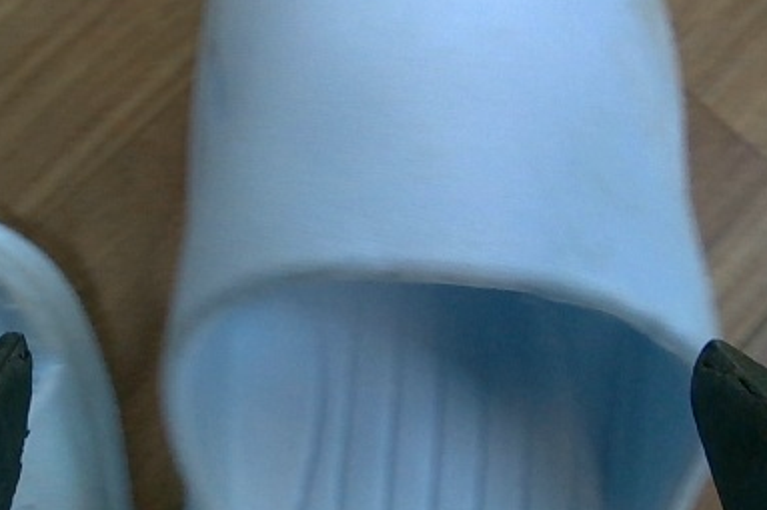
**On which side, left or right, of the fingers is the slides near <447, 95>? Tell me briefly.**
Easy: right.

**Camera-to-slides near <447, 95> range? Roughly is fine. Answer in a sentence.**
The slides near <447, 95> sit about 12 cm away.

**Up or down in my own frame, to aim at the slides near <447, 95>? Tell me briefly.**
Up, toward the slides near <447, 95>.

